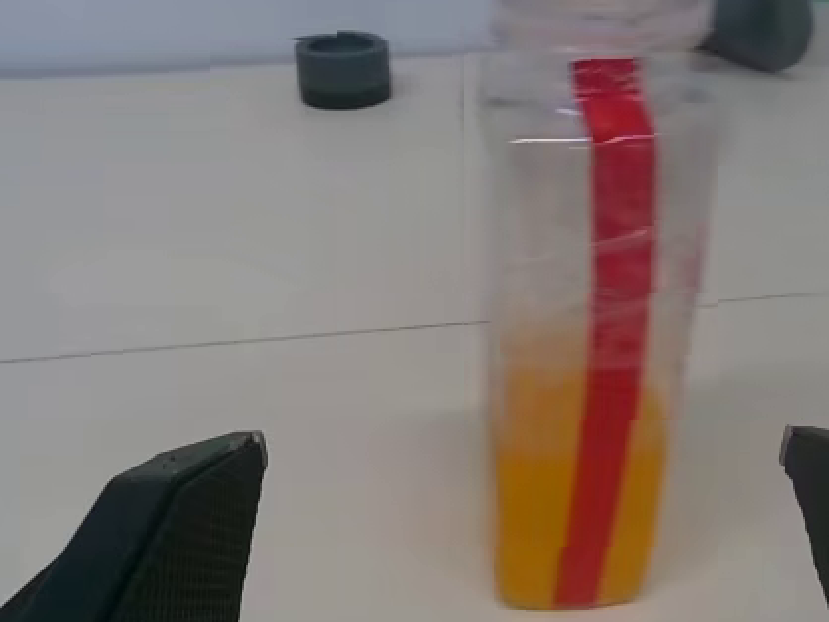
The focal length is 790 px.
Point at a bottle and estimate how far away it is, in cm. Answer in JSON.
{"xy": [597, 121], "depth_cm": 14.1}
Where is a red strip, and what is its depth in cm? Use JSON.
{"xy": [607, 82], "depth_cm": 14.7}
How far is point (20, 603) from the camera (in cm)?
6.4
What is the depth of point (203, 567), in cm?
7.9
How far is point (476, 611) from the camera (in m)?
0.21
